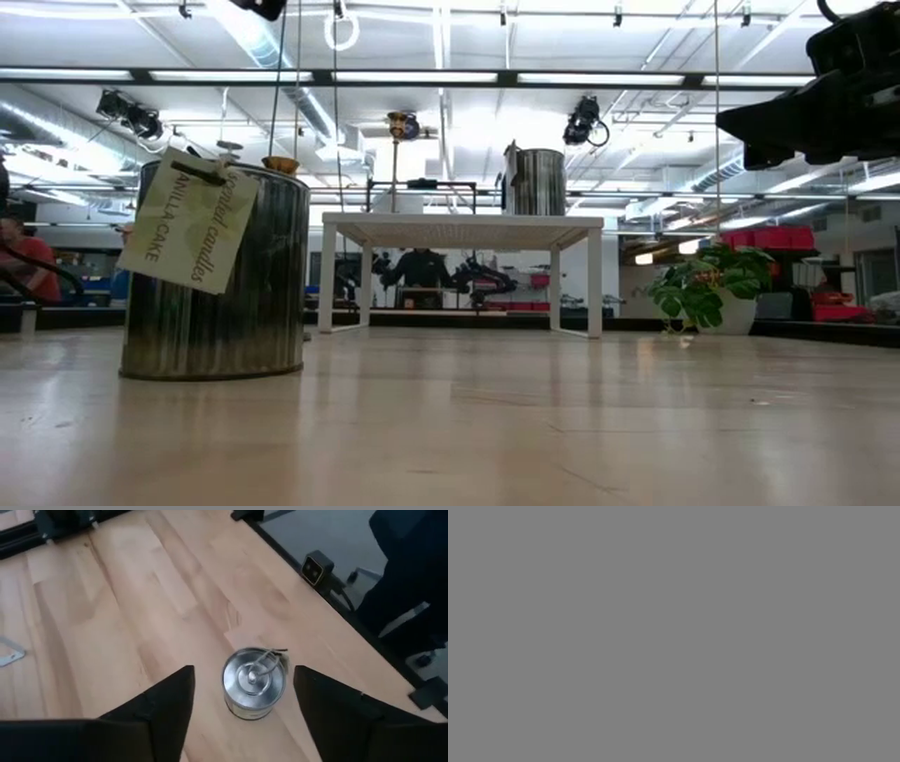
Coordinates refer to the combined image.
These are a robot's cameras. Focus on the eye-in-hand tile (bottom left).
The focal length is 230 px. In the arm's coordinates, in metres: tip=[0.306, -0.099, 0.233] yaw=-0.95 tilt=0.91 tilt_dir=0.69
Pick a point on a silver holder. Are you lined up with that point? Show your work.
Silver holder: at (255, 682)
Where the gripper would land if it went straight down: (248, 744)
Offset right in the picture ≈ 0.012 m
Offset up in the picture ≈ 0.053 m
Picture right, in the arm's axes = (cos(yaw), sin(yaw)) = (cos(-0.95), sin(-0.95)) = (0.582, -0.813)
Picture up, in the arm's axes = (-sin(yaw), cos(yaw)) = (0.813, 0.582)
Move = offset right × picture right + offset up × picture up = 0.012 × (0.582, -0.813) + 0.053 × (0.813, 0.582) = (0.050, 0.021) m
New position = tip + move = (0.306, -0.099) + (0.050, 0.021) = (0.356, -0.078) m
Distance to move = √(0.050² + 0.021²) = 0.054 m
Lined up (within 0.02 m)? 0.054 ≥ 0.02, so no
